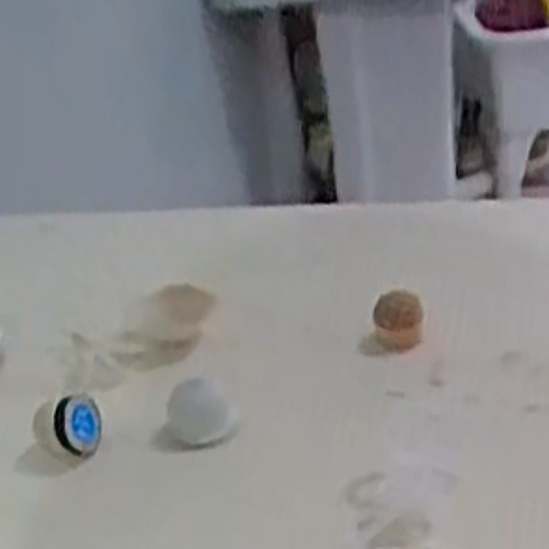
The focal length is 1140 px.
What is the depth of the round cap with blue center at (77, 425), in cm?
50.2
